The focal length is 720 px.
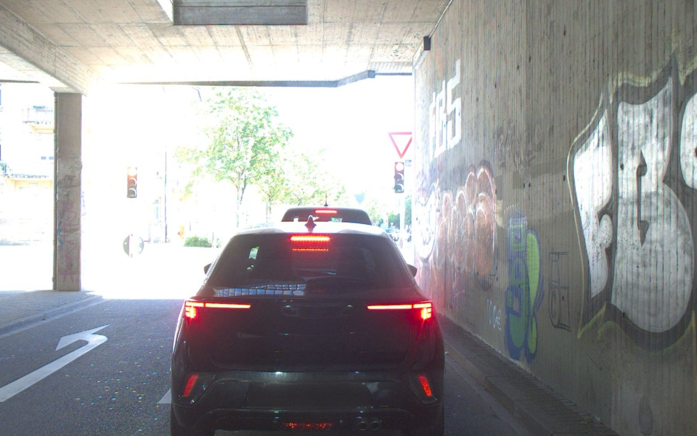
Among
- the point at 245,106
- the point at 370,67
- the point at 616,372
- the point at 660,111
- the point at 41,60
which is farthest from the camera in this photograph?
the point at 245,106

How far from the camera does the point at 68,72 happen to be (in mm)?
14364

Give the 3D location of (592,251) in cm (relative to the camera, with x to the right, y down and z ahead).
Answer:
(195, 26, 580)

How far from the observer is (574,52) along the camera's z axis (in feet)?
20.4

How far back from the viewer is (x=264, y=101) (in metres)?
58.2

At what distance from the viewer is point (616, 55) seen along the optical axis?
5392 millimetres

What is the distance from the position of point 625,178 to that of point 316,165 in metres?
72.0

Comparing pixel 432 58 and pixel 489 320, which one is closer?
pixel 489 320

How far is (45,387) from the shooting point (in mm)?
6809

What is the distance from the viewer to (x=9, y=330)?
33.1ft

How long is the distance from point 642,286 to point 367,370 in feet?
6.82

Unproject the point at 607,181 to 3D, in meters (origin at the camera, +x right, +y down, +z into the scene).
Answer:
(1.97, -0.27, 5.53)

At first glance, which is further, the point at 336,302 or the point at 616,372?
the point at 616,372

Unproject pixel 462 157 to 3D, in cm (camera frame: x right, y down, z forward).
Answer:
(171, -87, 1090)

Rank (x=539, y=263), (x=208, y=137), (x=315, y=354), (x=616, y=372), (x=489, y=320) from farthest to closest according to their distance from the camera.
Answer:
(x=208, y=137)
(x=489, y=320)
(x=539, y=263)
(x=616, y=372)
(x=315, y=354)

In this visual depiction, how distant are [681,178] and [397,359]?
2.01 meters

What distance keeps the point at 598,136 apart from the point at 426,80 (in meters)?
8.97

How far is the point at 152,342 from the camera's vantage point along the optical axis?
9428 mm

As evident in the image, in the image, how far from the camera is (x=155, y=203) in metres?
58.2

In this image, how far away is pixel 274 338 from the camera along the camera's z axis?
4.28 metres

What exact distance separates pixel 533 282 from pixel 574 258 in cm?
121

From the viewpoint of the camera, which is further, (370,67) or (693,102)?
(370,67)

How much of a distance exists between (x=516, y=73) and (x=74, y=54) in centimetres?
983
